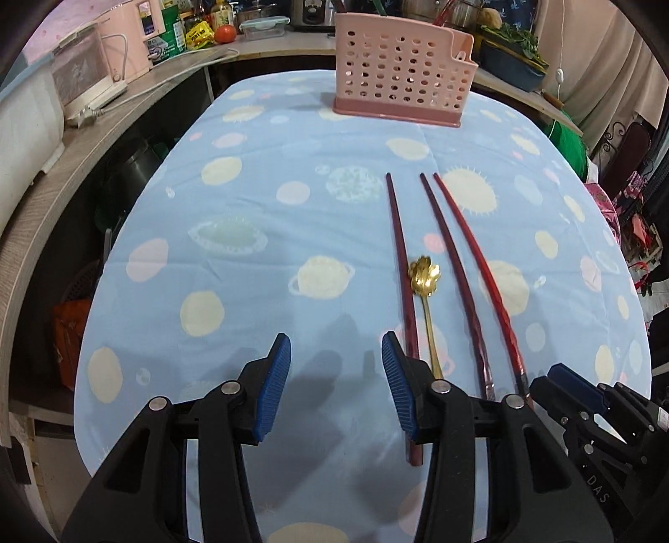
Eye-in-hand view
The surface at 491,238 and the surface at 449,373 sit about 12.8 centimetres from each other.
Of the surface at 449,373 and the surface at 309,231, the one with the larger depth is the surface at 309,231.
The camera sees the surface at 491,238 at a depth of 19.8 centimetres.
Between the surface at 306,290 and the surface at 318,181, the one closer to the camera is the surface at 306,290.
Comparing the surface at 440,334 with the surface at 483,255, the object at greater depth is the surface at 483,255.
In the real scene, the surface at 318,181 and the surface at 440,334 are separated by 16.4 centimetres, point to point.
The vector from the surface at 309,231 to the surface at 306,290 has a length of 5.0 centimetres.
